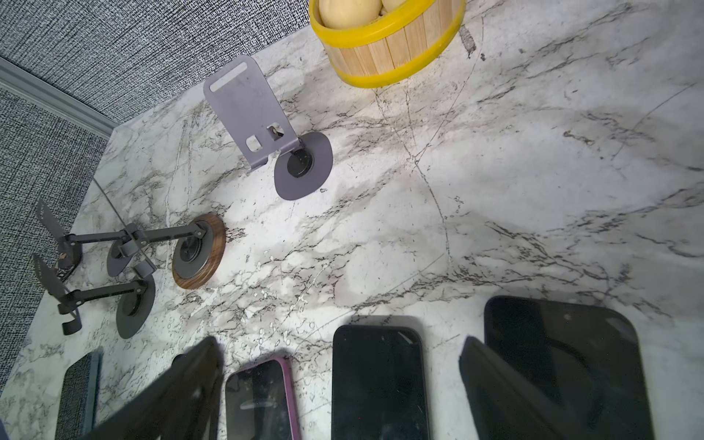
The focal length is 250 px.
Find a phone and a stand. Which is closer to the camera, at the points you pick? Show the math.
Phone: pixel (380, 408), depth ≈ 17.7 cm
Stand: pixel (238, 92), depth ≈ 21.9 cm
Comparison: 17.7 < 21.9
Answer: phone
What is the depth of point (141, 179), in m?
0.488
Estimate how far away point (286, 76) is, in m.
0.380
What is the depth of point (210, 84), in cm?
21.7
